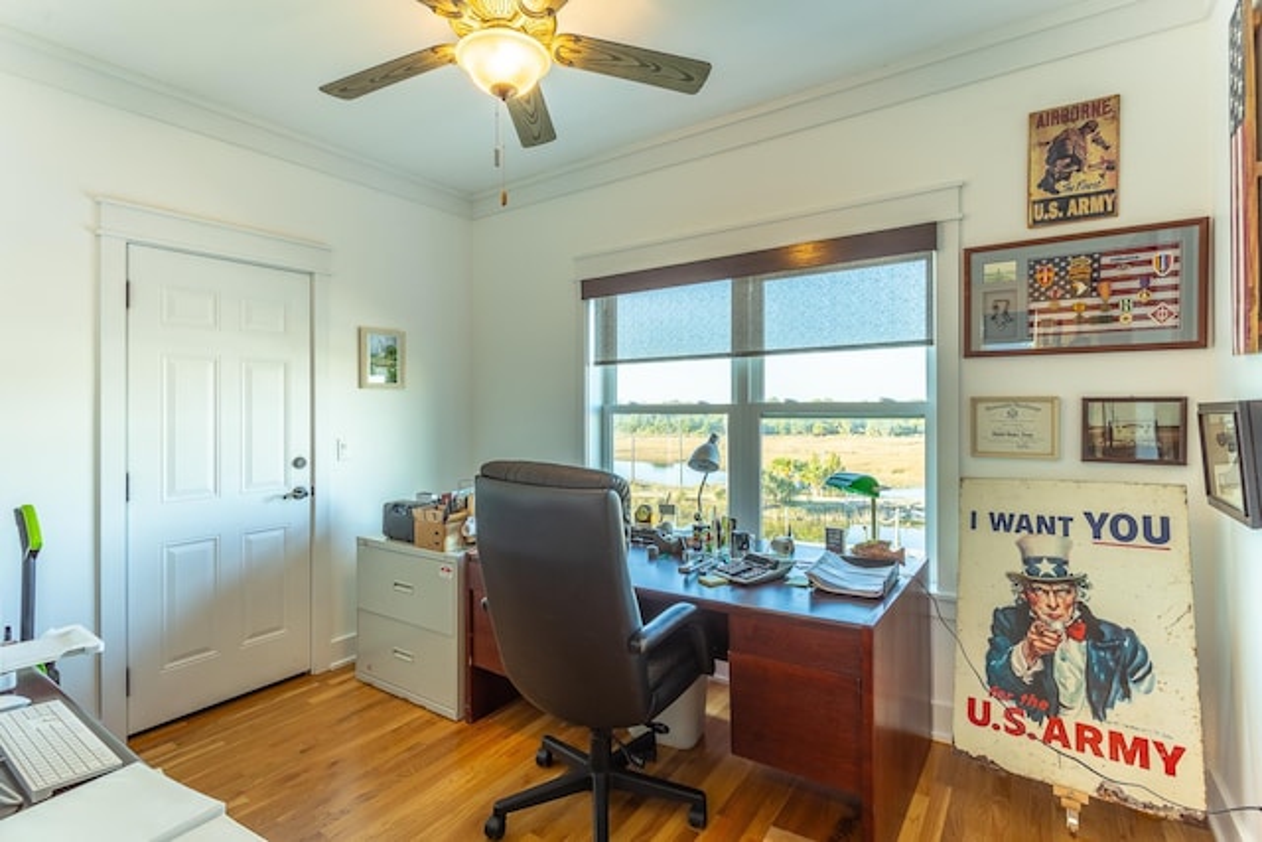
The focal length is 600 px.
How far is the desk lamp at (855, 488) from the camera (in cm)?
214.3
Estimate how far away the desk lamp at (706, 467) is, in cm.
250.8
